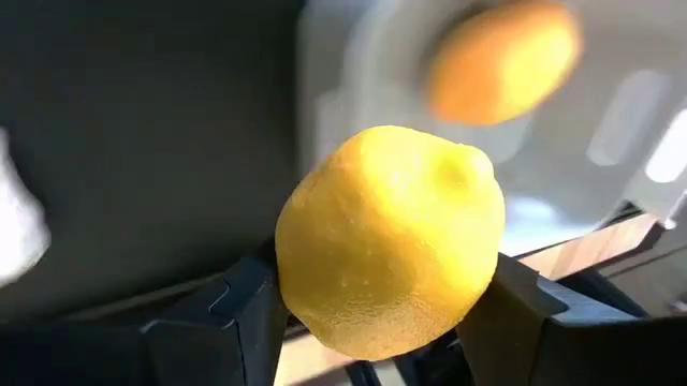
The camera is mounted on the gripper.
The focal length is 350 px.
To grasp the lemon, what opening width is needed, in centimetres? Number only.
5.7
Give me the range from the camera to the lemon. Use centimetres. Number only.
6.9
